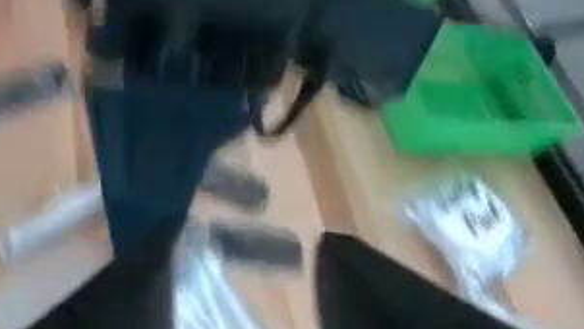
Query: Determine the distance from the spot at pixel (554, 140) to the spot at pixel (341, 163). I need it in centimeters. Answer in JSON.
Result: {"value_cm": 18.9}
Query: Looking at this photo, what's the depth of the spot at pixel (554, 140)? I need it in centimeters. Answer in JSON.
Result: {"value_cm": 56.9}
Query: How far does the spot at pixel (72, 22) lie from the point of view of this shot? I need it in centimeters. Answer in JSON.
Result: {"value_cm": 49.6}
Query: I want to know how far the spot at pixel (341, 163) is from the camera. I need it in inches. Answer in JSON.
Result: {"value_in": 20.2}
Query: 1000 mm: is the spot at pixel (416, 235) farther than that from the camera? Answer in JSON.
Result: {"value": false}
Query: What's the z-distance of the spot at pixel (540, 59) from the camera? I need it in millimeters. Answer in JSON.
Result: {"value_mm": 593}
